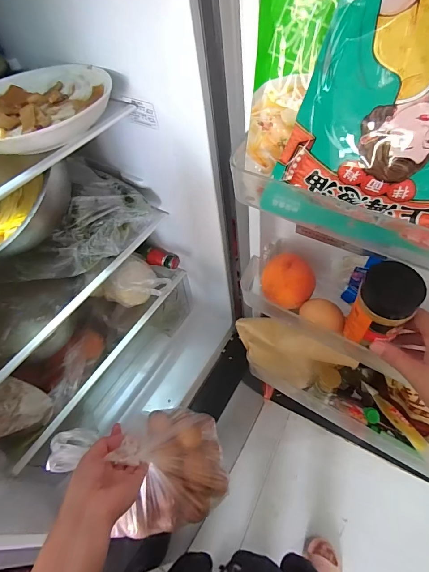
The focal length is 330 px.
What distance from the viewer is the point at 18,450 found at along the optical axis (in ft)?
1.974

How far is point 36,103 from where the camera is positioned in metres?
0.380

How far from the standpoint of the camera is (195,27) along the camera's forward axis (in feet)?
0.960

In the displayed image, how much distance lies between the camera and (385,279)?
0.323 meters

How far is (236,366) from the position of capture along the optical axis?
790mm

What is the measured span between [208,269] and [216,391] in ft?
0.921

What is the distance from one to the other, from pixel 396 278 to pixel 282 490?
113.6 cm

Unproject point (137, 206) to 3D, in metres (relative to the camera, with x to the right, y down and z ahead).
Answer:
(-0.124, -0.133, 0.523)

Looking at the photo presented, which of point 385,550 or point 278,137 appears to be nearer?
point 278,137

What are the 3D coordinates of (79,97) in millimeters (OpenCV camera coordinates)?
(-179, -253, 414)

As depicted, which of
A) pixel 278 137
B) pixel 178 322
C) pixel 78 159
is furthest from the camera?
pixel 178 322

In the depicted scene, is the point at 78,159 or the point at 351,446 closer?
the point at 78,159

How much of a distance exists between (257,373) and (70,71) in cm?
59.2

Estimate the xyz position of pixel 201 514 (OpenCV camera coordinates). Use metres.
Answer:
(-0.018, 0.340, 0.559)

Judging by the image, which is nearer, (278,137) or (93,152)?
(278,137)

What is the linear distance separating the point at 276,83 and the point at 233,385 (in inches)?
25.48

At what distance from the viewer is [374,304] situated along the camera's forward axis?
331mm

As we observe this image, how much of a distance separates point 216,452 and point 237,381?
0.194 metres

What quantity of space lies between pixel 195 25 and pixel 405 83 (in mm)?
207

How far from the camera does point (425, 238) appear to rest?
0.853 ft

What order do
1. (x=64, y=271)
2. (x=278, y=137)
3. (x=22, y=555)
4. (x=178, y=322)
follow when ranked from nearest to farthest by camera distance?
(x=278, y=137) < (x=22, y=555) < (x=64, y=271) < (x=178, y=322)

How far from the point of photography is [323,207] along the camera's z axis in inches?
11.40

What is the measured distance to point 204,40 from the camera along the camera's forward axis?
1.008 ft
